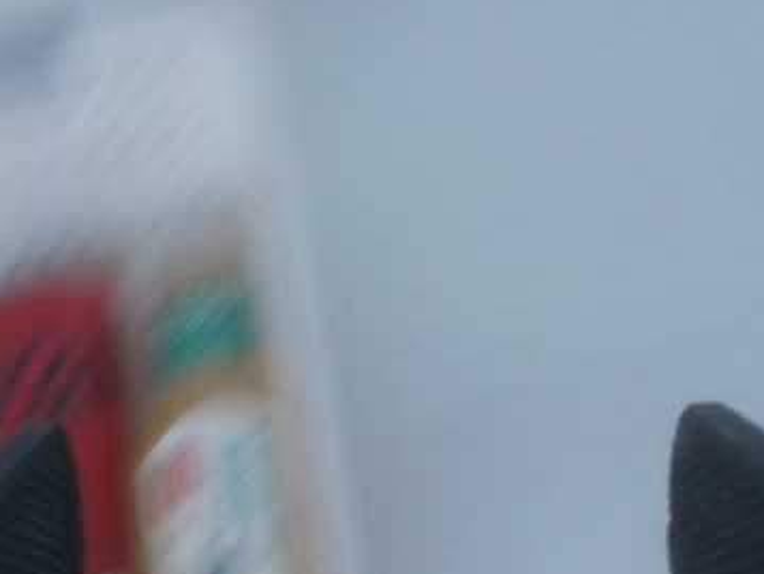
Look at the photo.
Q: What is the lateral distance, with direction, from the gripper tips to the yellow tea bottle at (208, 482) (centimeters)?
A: left 5.4 cm
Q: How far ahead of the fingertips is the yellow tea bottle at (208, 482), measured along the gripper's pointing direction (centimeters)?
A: 20.8 cm
